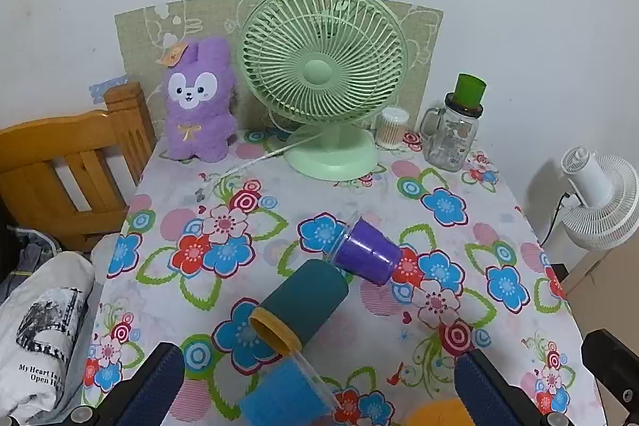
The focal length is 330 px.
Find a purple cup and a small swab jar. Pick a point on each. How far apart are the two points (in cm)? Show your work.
Purple cup: pixel (366, 245), depth ≈ 39.0 cm
Small swab jar: pixel (391, 128), depth ≈ 57.9 cm
Gap in the image plane ≈ 24.2 cm
Depth gap = 57.9 - 39.0 = 18.9 cm
Straight-line distance = sqrt(gap in the image plane^2 + depth gap^2) = sqrt(24.2^2 + 18.9^2) = 30.7 cm
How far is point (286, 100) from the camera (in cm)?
39.7
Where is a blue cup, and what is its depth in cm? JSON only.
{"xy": [283, 405], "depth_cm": 27.2}
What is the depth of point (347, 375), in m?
0.35
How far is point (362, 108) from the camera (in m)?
0.41
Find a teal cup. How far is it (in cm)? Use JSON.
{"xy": [301, 302], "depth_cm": 34.6}
